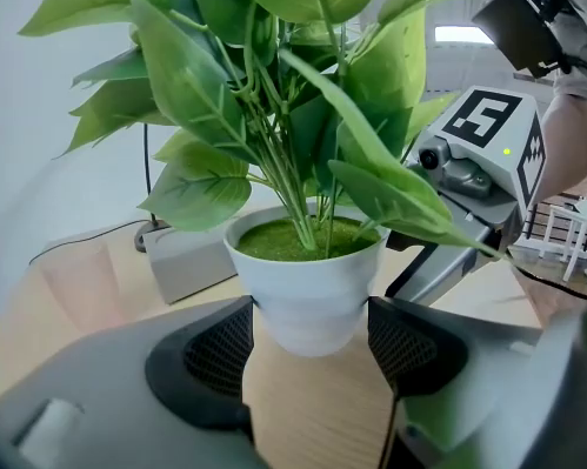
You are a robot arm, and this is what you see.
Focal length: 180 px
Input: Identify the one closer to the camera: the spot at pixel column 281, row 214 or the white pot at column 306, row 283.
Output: The white pot at column 306, row 283.
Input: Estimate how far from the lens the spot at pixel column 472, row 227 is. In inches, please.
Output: 3 in.
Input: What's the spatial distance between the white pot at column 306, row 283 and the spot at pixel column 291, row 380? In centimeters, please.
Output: 11 cm.
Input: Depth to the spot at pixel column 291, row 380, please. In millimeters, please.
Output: 123 mm.
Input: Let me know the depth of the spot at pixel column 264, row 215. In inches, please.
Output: 4 in.
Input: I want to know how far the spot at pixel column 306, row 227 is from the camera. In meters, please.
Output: 0.10 m.
